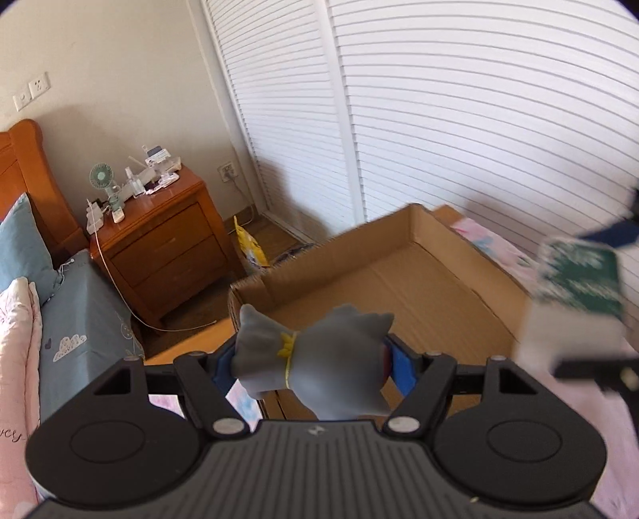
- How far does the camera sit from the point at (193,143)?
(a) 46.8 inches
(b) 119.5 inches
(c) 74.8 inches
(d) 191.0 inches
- a
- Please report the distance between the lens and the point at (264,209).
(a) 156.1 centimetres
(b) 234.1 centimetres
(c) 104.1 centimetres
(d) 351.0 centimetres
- a
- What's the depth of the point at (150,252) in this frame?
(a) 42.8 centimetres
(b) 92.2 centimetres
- b
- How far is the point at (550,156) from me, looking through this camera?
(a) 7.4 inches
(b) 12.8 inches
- b
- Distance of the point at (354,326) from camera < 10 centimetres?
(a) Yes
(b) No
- b
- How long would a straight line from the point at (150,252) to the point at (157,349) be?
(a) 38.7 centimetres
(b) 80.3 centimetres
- a
